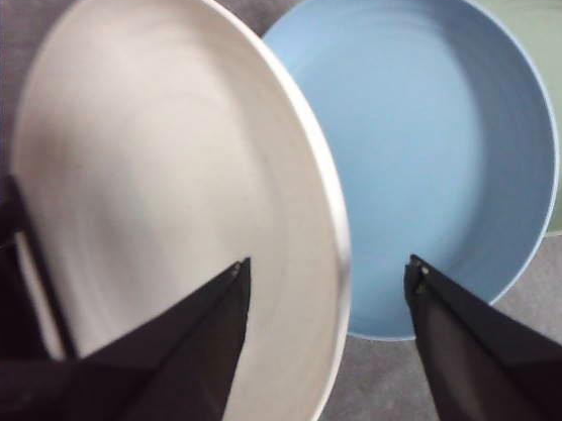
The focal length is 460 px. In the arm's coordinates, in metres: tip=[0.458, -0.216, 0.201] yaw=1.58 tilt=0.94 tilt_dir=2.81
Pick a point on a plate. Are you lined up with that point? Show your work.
Plate: at (171, 160)
Where the gripper would land if lowered straight down: (272, 312)
Error right in the image ~ -0.045 m
Error up in the image ~ 0.073 m
Image right, in the arm's axes = (cos(yaw), sin(yaw)) = (cos(1.58), sin(1.58)) = (-0.009, 1.000)
Image up, in the arm's axes = (-sin(yaw), cos(yaw)) = (-1.000, -0.009)
Move = error right * image right + error up * image up = -0.045 * (-0.009, 1.000) + 0.073 * (-1.000, -0.009) = (-0.073, -0.046) m
Target = tip + move = (0.458, -0.216) + (-0.073, -0.046) = (0.385, -0.262) m
Distance to move = sqrt((-0.073)**2 + (-0.046)**2) = 0.086 m
Lined up (within 0.02 m)? 0.086 >= 0.02, so no
